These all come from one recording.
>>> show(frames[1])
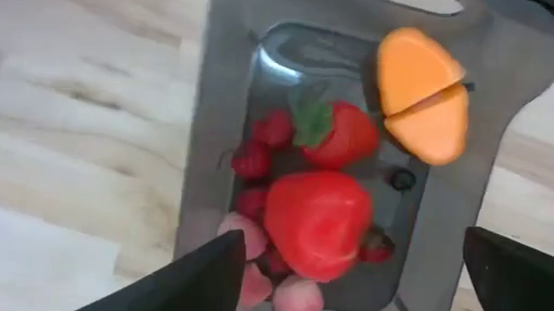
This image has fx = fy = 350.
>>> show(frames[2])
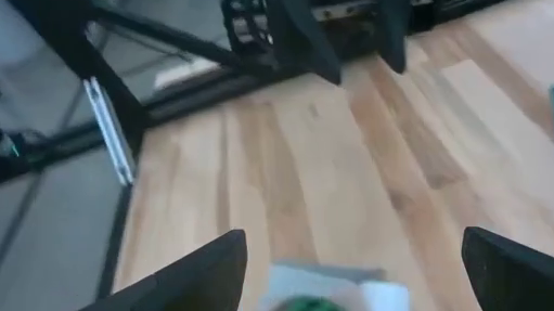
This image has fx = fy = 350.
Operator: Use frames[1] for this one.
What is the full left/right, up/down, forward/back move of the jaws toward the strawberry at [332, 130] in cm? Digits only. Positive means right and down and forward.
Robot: [-0.6, -1.8, 7.6]
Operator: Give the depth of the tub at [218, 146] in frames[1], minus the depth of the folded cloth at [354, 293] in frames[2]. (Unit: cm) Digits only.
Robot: -6.9
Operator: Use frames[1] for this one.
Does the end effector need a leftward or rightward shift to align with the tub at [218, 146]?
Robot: left
